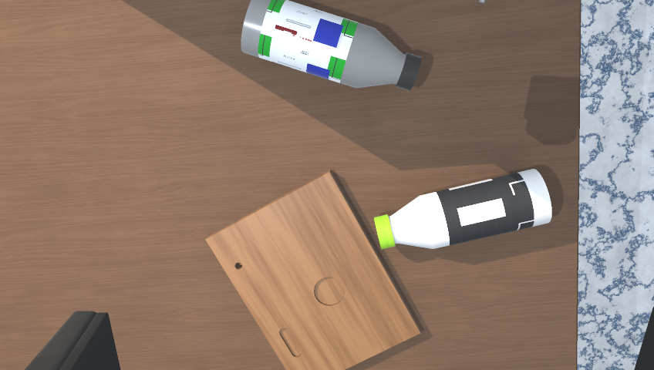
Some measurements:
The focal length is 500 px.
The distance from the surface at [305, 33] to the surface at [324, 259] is 20.9 centimeters.
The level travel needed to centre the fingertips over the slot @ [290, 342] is 21.0 centimeters.
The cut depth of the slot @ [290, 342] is 0.3 centimeters.
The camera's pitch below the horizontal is 79°.
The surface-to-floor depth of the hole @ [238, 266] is 1.2 centimeters.
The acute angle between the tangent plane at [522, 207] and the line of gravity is 89°.
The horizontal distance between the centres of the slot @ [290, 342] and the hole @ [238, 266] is 9.4 centimeters.
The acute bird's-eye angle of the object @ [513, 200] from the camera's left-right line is 14°.
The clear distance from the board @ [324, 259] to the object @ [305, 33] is 8.1 centimeters.
